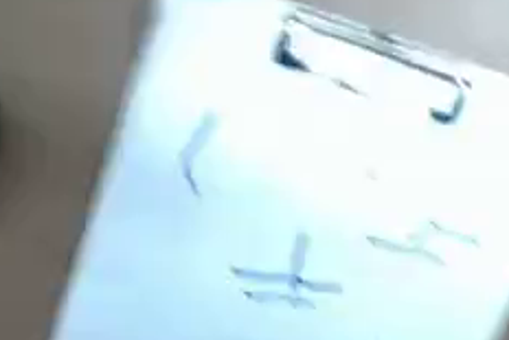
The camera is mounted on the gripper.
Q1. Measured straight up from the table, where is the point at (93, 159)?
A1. 0.0cm

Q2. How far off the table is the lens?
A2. 44.3cm

